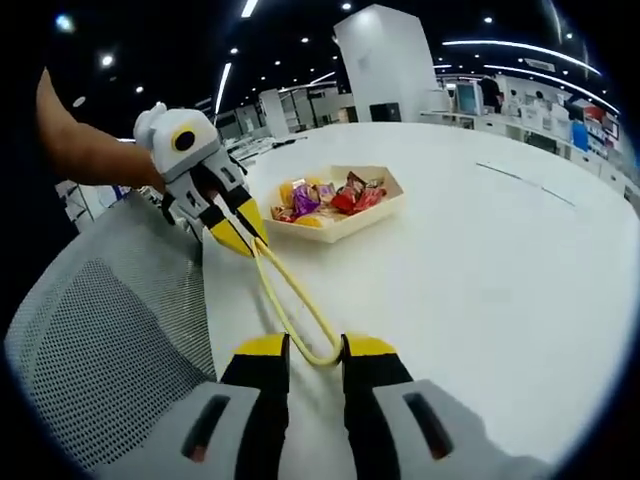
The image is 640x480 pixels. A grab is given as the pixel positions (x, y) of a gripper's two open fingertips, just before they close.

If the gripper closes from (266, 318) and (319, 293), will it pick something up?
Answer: Yes

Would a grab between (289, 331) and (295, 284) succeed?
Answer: No

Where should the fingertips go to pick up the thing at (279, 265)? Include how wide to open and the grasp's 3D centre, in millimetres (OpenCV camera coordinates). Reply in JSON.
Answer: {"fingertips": [[262, 309], [309, 282]], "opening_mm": 48, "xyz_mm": [-27, 47, 179]}

